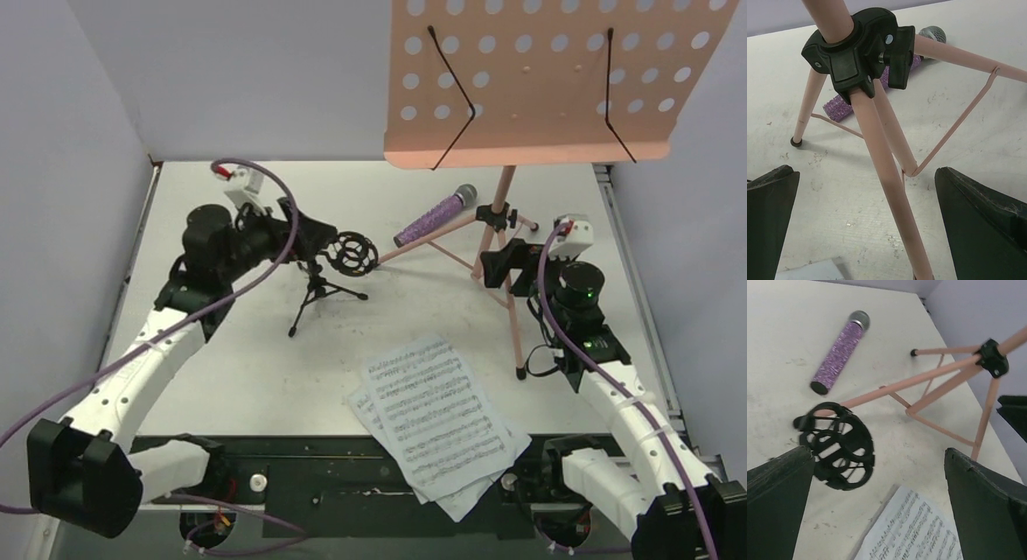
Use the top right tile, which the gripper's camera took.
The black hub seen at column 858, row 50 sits 2.7 in from the gripper's fingertips.
